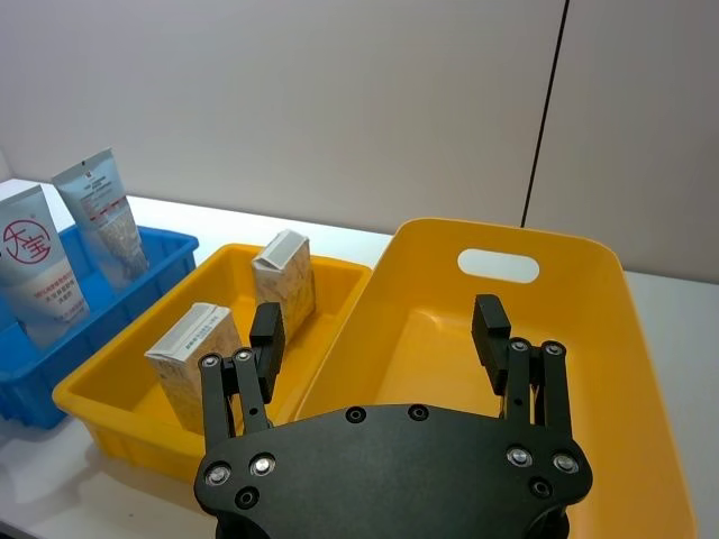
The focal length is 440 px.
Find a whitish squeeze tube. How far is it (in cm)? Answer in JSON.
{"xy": [107, 212], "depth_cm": 45.6}
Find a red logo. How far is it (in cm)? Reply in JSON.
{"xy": [27, 241], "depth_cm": 36.9}
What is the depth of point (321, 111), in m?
0.613
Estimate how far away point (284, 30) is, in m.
0.570
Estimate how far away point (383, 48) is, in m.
0.541
